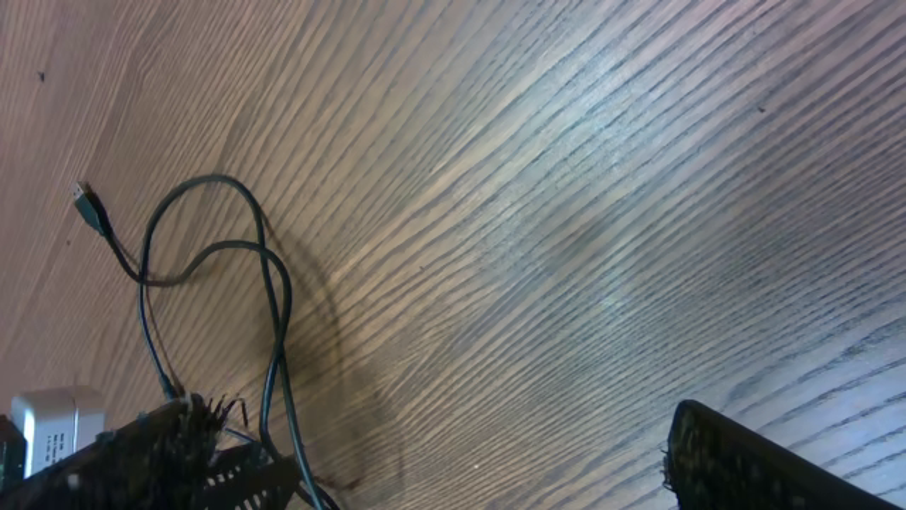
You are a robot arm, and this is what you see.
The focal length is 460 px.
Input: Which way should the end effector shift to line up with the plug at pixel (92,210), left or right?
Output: left
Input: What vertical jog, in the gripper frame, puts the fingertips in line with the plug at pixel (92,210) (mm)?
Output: 53 mm down
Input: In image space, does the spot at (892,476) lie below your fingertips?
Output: yes
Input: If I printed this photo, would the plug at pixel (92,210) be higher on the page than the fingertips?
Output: yes
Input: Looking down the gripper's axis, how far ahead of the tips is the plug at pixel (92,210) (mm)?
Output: 284 mm
